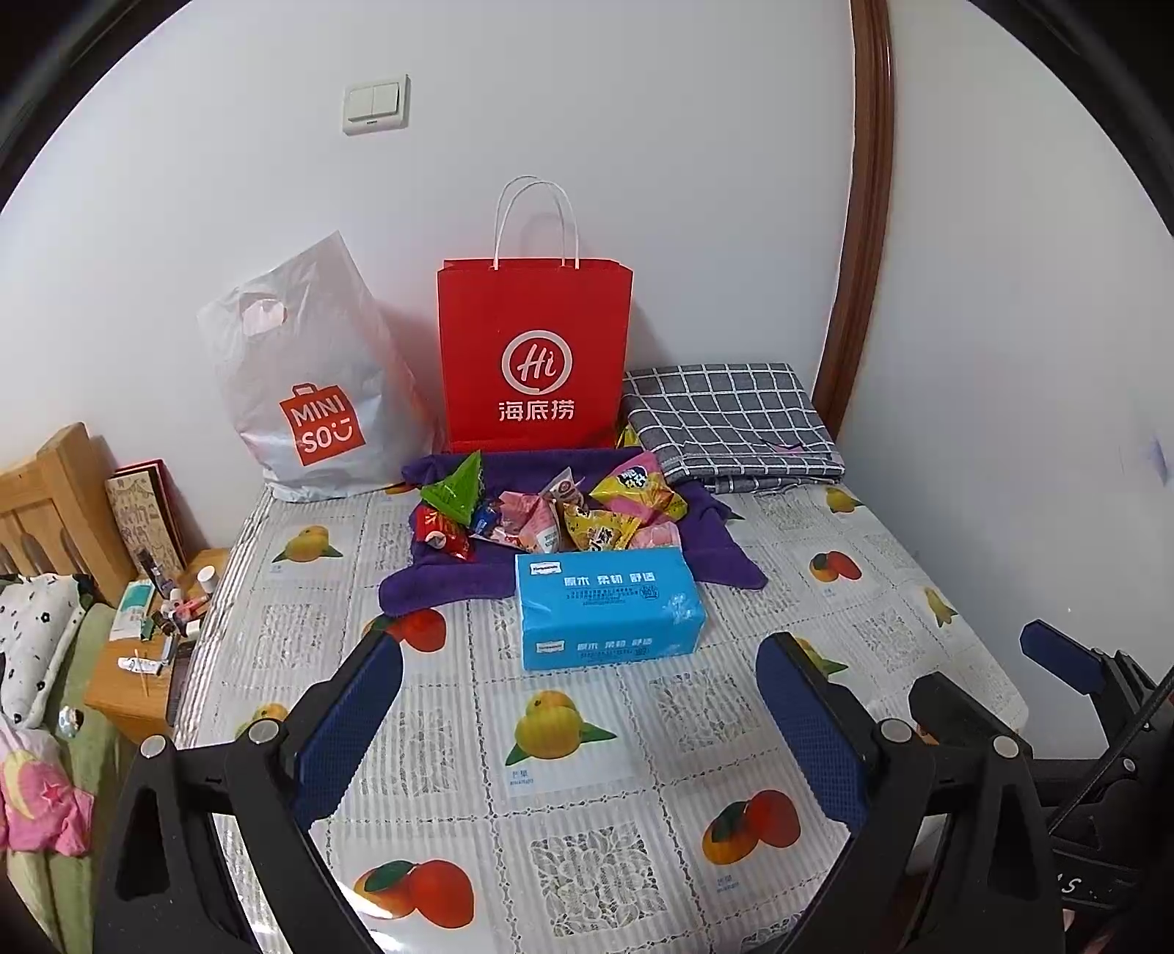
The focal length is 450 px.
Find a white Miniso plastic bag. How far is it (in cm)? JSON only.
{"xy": [312, 389], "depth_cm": 43.2}
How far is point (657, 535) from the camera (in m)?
0.46
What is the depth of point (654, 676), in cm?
37.3
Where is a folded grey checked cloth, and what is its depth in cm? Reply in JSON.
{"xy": [734, 425], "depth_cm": 65.0}
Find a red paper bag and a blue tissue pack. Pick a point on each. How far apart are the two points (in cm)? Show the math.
Red paper bag: at (534, 352), depth ≈ 51.2 cm
Blue tissue pack: at (610, 609), depth ≈ 35.7 cm
Gap in the image plane ≈ 27.8 cm
Depth gap = 51.2 − 35.7 = 15.5 cm
Distance = √(gap in the image plane² + depth gap²) = √(27.8² + 15.5²) = 31.8 cm
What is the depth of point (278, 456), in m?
0.47
